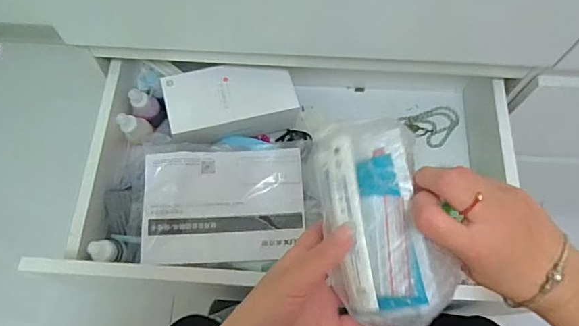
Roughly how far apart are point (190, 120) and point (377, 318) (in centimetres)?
38.2

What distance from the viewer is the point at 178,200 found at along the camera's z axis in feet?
1.885

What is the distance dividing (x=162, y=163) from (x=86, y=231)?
4.90 inches

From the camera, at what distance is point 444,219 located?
0.308 m

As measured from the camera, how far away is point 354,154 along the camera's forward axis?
35.6 centimetres

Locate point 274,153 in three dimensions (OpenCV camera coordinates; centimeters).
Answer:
(-2.1, -1.3, 61.0)

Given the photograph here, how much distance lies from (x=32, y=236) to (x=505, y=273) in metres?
1.454

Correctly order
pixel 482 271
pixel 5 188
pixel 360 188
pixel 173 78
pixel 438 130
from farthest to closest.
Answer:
pixel 5 188
pixel 438 130
pixel 173 78
pixel 360 188
pixel 482 271

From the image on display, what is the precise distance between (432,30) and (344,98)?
39.5cm

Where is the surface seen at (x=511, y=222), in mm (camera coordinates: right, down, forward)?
(150, 40, 310)

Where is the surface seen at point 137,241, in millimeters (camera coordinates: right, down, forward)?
(-194, 101, 564)

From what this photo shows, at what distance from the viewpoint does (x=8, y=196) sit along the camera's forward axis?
1.351 m

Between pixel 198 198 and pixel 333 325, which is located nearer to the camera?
pixel 333 325

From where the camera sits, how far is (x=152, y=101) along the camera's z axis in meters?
0.660

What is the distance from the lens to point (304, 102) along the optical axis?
72.6 centimetres

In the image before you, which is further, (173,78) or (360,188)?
(173,78)

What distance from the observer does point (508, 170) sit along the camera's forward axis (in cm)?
58.3

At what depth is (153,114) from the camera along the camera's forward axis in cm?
66.1

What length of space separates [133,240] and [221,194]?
126 millimetres

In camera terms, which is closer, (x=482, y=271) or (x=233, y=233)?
(x=482, y=271)

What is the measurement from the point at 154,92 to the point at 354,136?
15.83 inches

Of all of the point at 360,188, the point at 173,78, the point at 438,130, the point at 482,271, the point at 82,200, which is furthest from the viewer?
the point at 438,130

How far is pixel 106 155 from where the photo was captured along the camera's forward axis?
0.592 metres
